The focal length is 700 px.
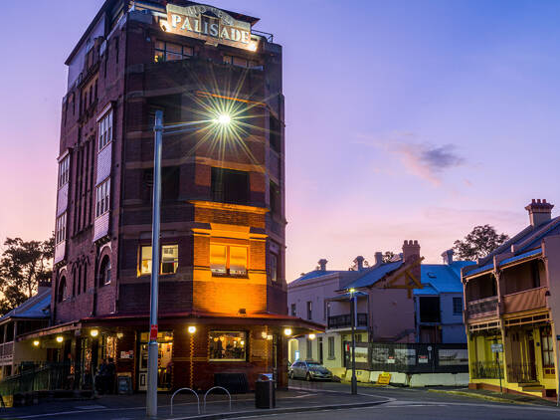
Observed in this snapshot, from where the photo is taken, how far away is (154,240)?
67.3ft

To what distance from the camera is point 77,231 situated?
39.7 meters

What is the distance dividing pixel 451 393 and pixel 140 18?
2416cm

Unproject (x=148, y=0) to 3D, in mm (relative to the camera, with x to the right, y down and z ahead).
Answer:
(-6918, -11045, 37435)

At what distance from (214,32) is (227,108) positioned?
5.35 m

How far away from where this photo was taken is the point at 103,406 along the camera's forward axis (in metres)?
24.1

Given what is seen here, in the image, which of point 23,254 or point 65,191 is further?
point 23,254

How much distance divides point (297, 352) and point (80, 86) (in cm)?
3091

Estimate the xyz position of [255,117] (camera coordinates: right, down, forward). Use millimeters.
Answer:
(-1219, -4522, 34671)

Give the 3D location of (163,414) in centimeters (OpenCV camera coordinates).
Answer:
(-341, 600, 2079)

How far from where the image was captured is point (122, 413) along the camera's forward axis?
21.1 meters

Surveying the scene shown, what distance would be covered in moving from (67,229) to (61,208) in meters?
2.60

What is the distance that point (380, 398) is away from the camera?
2865 cm

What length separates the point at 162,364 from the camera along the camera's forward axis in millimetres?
31659

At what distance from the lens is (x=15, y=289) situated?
7842 cm

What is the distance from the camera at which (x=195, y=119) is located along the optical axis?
33564 millimetres

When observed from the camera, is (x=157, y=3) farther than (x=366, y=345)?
No

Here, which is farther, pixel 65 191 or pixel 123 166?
pixel 65 191

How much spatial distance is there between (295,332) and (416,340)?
70.0 ft

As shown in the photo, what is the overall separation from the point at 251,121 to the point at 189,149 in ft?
11.9

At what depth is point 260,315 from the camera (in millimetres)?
31342

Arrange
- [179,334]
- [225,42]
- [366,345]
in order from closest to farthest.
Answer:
[179,334] < [225,42] < [366,345]

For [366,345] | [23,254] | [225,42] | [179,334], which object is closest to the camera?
[179,334]
